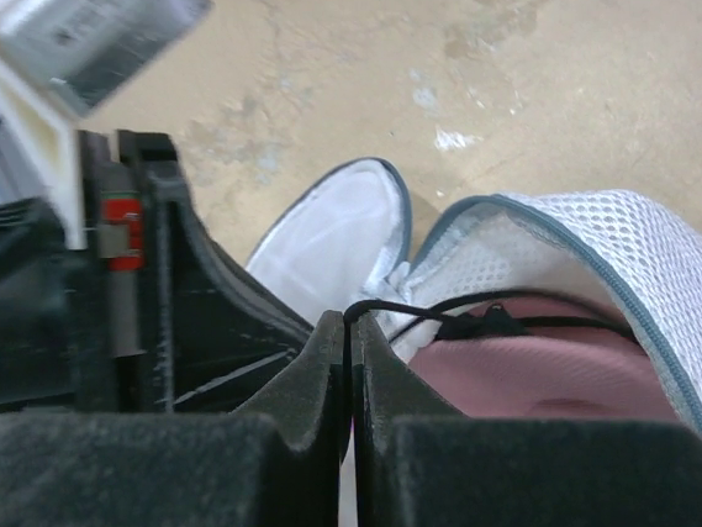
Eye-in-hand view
1. Less than 20 cm from the camera: is that where the point at (670, 83) is?
No
2. I need to know: is the point at (649, 88) over 40 cm from the camera?
No
3. Tell me the distance from the viewpoint to the point at (656, 321). [centimetres]
Along the camera's viewing axis, the point at (656, 321) is 14.5 cm out.
4. Can you tell me whether the point at (507, 153) or the point at (359, 14) is closer to the camera?
Of the point at (507, 153) and the point at (359, 14), the lower depth value goes to the point at (507, 153).
5. Going by depth from the camera, is the point at (73, 259) the nearer one relative to the point at (503, 164)?
Yes
